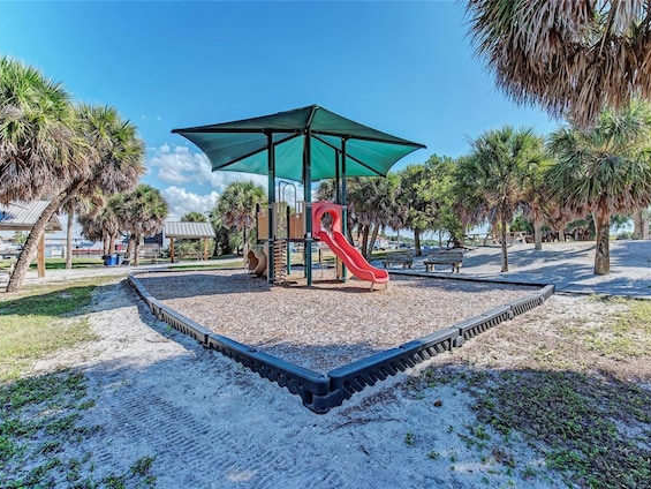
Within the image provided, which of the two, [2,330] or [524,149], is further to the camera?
[524,149]

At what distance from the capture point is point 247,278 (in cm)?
1326

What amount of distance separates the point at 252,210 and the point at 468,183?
2131 centimetres

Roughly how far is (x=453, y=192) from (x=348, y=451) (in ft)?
49.0

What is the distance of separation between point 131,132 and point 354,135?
9.78 metres

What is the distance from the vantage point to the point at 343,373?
3.01 m

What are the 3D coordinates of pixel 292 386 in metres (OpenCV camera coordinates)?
(-0.31, 1.36, 3.12)

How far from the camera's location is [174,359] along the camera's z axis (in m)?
4.34

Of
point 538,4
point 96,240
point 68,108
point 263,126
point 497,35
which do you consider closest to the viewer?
point 538,4

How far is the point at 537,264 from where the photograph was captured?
50.8ft

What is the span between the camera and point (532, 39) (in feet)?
13.5

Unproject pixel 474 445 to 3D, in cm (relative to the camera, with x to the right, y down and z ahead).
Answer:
(111, 149, 236)

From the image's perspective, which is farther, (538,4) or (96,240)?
(96,240)

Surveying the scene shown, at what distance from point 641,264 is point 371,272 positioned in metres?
12.5

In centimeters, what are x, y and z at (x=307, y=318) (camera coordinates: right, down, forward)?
(-33, 141, 619)

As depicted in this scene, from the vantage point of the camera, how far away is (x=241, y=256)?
37086mm

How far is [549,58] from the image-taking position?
4732 mm

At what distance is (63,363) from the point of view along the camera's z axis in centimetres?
432

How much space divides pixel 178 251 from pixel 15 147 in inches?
1141

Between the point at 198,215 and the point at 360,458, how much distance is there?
1787 inches

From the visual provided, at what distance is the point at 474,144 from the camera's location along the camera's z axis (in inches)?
557

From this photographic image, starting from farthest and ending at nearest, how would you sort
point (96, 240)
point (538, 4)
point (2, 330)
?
point (96, 240)
point (2, 330)
point (538, 4)
